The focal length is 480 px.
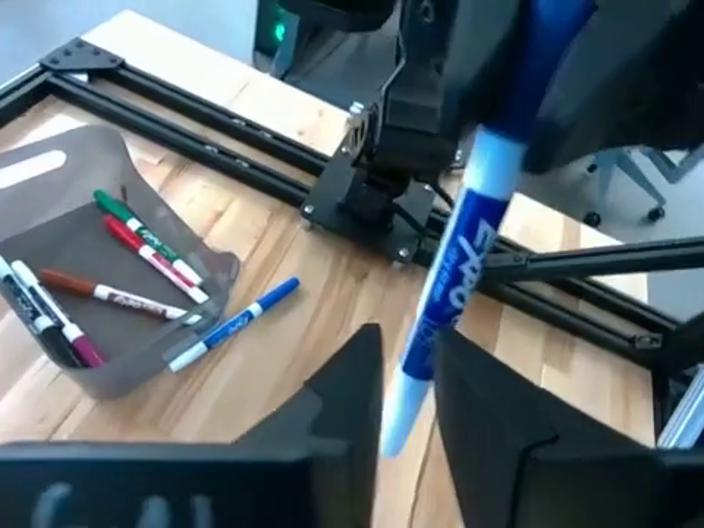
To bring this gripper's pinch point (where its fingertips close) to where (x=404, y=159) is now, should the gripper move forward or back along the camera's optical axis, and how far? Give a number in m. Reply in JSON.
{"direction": "forward", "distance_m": 0.290}

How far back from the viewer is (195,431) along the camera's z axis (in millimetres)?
366

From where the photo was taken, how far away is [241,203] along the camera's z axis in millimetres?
495

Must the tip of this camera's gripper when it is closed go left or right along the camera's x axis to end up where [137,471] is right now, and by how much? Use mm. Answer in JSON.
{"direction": "left", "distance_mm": 31}

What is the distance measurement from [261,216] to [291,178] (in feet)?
0.172

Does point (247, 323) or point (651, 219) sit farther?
point (651, 219)

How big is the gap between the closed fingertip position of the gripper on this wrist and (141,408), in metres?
0.325

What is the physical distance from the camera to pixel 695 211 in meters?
1.954

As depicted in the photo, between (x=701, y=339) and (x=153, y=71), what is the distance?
663 mm

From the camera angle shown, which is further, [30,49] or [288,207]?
[30,49]

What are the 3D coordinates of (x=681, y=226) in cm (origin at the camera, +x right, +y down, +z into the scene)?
(134.6, -15.3, 187.0)

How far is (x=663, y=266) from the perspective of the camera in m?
0.400

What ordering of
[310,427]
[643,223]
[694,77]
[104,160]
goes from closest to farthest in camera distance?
[310,427] < [694,77] < [104,160] < [643,223]

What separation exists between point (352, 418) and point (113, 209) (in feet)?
1.447

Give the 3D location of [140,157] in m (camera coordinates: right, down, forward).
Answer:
(-0.217, -0.109, 0.497)

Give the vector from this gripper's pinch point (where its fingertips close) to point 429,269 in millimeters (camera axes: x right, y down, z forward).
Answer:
(68, -14, 401)

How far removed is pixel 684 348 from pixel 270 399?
417mm

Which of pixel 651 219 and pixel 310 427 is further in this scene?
pixel 651 219

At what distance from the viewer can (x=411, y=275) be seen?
501 millimetres

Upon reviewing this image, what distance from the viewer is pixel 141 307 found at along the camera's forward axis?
1.311 ft

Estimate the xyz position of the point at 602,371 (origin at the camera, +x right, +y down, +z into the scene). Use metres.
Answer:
(0.265, 0.114, 0.489)

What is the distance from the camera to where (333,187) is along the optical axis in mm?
500

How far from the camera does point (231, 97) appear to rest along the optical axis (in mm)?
570

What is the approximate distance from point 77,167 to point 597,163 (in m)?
2.035

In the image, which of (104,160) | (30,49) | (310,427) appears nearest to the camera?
(310,427)

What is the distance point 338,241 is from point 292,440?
0.446m

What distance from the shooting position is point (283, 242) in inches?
19.08
